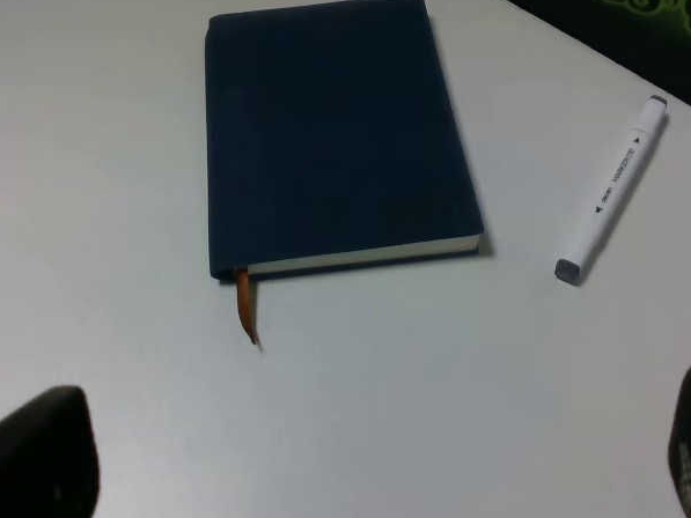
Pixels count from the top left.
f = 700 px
From the viewpoint of this photo, the navy notebook at pixel (x=332, y=131) is 438 mm away.
Straight-line distance, the surface at (x=464, y=53) to the surface at (x=582, y=213): 154 mm.
Measured in 3D, the distance from the navy notebook at pixel (x=332, y=131) to the white pen at pixel (x=612, y=190) is 173 mm.
The depth of the white pen at pixel (x=612, y=190) is 419 mm.
